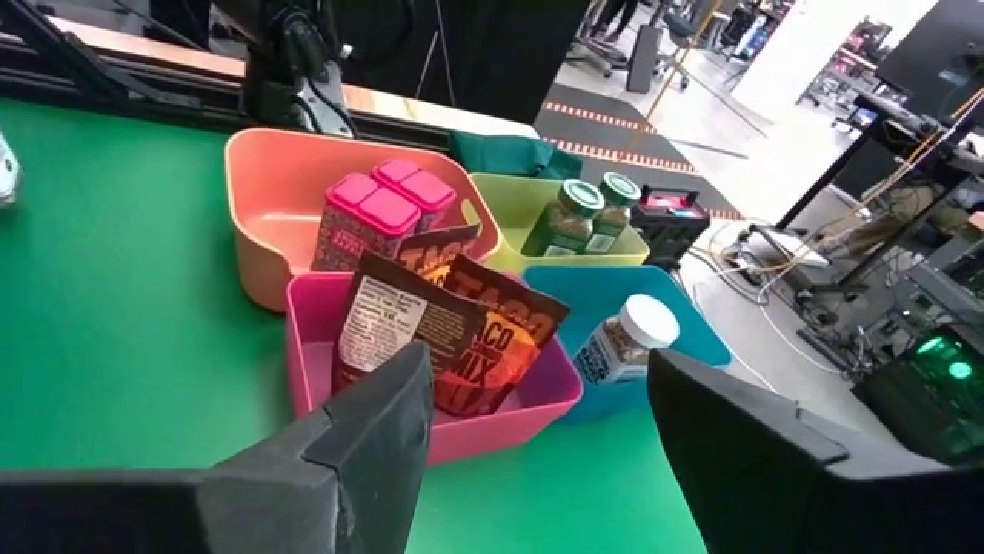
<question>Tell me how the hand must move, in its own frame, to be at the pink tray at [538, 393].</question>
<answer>1.8 centimetres right, 15.9 centimetres down, 23.1 centimetres forward.</answer>
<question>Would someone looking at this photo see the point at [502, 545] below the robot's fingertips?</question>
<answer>Yep.</answer>
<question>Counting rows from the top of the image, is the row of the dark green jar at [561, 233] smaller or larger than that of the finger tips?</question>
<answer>Smaller.</answer>
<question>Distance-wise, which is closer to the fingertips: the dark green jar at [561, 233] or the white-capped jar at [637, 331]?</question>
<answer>The white-capped jar.</answer>
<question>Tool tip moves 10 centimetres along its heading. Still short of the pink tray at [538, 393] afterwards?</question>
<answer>Yep.</answer>
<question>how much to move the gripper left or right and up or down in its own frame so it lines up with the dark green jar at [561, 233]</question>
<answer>4.8 centimetres right, 7.1 centimetres down.</answer>
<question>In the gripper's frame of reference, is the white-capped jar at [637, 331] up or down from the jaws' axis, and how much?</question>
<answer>10.5 centimetres down.</answer>
